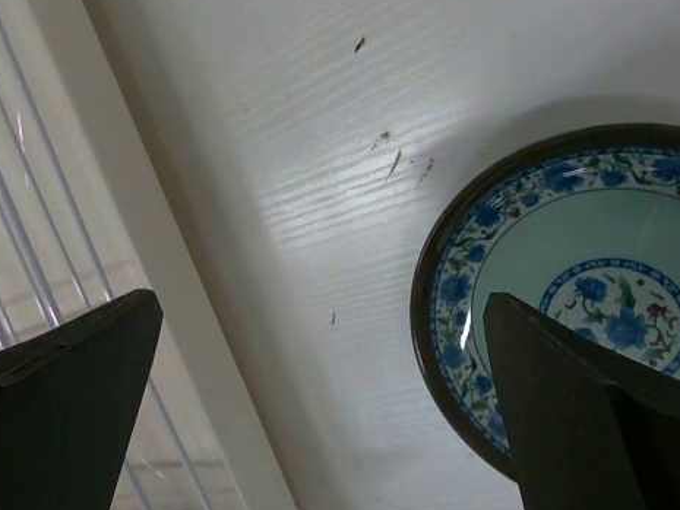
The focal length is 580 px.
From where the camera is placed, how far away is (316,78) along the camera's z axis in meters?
0.238

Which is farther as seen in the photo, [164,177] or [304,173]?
[164,177]

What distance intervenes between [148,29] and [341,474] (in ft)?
0.777

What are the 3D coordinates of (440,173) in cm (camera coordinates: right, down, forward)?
(4.0, -3.3, 22.8)

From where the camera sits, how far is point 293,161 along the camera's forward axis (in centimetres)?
25.4

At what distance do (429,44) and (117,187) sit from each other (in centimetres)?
14.1

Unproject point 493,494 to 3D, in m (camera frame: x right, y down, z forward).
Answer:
(0.069, 0.108, 0.261)

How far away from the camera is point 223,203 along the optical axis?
27.6cm

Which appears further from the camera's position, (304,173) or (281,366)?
(281,366)

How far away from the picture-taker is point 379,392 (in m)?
0.271

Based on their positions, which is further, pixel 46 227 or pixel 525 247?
pixel 46 227

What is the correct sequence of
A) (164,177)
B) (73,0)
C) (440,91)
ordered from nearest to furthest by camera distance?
(440,91)
(73,0)
(164,177)

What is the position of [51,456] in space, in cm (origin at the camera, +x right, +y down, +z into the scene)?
(-4.9, 3.4, 9.8)

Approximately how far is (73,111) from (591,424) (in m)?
0.223

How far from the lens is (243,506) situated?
0.842ft

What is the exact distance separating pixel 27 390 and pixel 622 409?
0.088 m

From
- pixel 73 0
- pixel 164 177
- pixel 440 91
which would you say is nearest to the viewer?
pixel 440 91

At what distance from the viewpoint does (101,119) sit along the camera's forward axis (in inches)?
9.60

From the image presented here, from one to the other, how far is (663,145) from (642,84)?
24mm

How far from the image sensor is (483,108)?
214 mm

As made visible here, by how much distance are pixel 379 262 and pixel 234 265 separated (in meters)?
0.076

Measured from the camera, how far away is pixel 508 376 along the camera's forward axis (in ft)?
0.428

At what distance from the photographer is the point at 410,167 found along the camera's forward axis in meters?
0.232
